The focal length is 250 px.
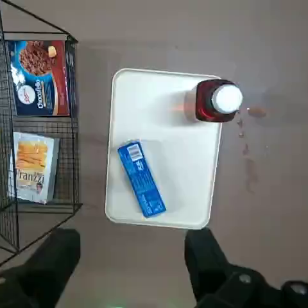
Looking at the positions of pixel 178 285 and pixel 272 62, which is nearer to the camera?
pixel 272 62

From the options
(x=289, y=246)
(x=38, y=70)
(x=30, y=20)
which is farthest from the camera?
(x=289, y=246)

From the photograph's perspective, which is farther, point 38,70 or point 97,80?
point 97,80

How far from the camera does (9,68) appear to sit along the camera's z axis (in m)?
0.560

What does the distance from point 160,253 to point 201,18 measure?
58.5 centimetres

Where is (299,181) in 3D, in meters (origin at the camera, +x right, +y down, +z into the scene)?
(0.367, 0.070, 0.626)

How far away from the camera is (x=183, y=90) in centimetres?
58.9

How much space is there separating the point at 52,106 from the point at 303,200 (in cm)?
64.7

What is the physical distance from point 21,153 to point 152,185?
0.310 meters

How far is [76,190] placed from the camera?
0.628 metres

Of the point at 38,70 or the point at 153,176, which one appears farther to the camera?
the point at 153,176

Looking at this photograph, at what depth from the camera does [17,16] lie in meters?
0.563

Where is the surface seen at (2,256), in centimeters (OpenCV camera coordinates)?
(-40.9, 27.7, 65.5)

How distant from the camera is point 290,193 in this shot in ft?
2.070

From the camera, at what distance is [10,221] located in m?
0.638

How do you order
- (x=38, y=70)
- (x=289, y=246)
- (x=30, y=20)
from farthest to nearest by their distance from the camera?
(x=289, y=246) → (x=30, y=20) → (x=38, y=70)

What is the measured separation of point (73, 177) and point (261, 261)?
21.30 inches

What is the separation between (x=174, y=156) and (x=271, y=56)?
323 mm

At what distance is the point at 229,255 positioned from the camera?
657 mm

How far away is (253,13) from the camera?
0.564 meters

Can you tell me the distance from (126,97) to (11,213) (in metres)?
0.424

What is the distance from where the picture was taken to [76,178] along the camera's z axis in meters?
0.623

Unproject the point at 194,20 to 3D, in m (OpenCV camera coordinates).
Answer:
(0.092, -0.303, 0.566)
